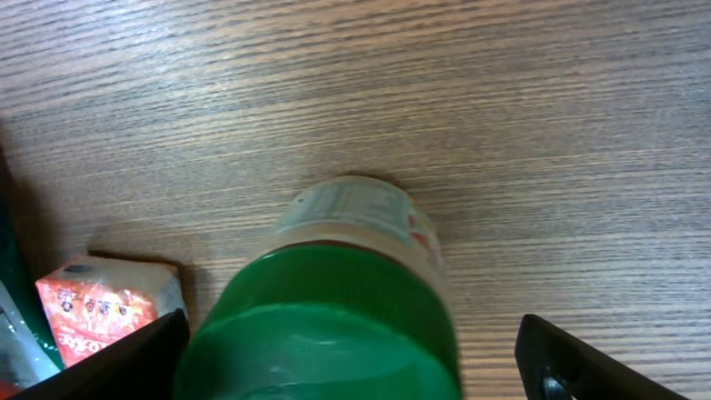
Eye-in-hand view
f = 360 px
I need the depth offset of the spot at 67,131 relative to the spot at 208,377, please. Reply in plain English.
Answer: The spot at 67,131 sits 0.079 meters further back.
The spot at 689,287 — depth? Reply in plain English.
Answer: Close to 0.142 meters.
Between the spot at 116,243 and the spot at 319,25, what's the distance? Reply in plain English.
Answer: Just about 0.139 meters.
